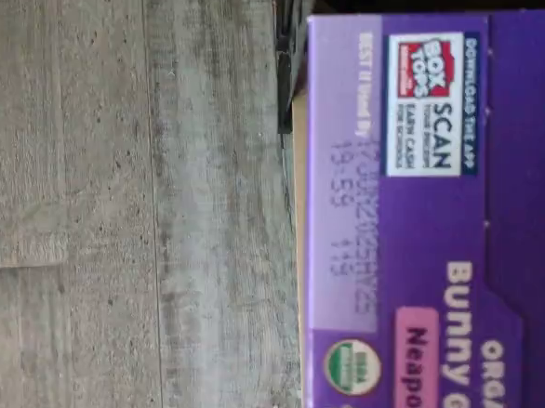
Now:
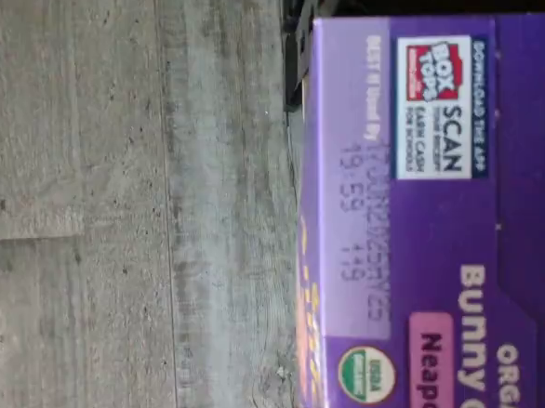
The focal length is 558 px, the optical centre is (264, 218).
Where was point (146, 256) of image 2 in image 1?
[133, 286]
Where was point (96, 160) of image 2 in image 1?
[81, 185]
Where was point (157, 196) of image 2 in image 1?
[145, 223]
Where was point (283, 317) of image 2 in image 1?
[278, 352]
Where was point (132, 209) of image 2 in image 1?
[118, 236]
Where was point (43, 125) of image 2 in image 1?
[27, 150]
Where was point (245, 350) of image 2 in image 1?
[237, 388]
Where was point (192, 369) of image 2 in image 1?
[180, 407]
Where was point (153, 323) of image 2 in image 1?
[140, 358]
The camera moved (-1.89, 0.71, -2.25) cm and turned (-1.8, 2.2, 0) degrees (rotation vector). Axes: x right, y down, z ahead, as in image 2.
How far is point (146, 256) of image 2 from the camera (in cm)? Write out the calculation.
Match in image 1: (133, 286)
Lens distortion: small
With the camera's turn undone = (133, 286) rotated by (1.8, -2.2, 0) degrees = (111, 269)
Disparity in x = 111 − 146 = -35 px
Pixels from centre = 111 − 264 = -153 px
Depth = (focal length × move right − pixels from centre × move ahead) / disparity = (558 × (-1.89) − (-153) × (-2.25)) / (-35) = (-1054.62 − 344.25) / (-35) = -1398.87 / (-35) = 40.0 cm
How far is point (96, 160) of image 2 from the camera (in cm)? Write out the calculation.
Match in image 1: (81, 185)
Lens distortion: small
With the camera's turn undone = (81, 185) rotated by (1.8, -2.2, 0) degrees = (56, 167)
Disparity in x = 56 − 96 = -40 px
Pixels from centre = 56 − 264 = -208 px
Depth = (focal length × move right − pixels from centre × move ahead) / disparity = (558 × (-1.89) − (-208) × (-2.25)) / (-40) = (-1054.62 − 468) / (-40) = -1522.62 / (-40) = 38.1 cm
